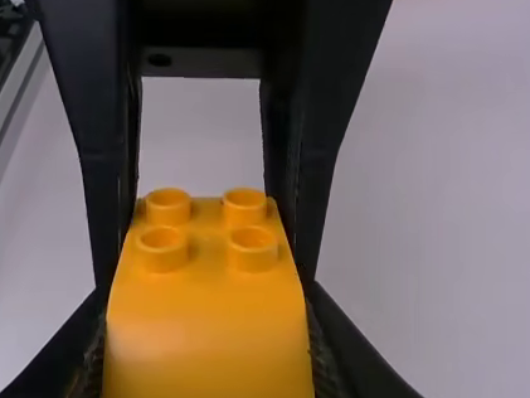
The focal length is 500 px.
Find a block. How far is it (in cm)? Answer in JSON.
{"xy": [207, 355], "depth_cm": 7.4}
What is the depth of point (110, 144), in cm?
9.6
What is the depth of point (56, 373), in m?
0.06
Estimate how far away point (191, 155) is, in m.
0.37
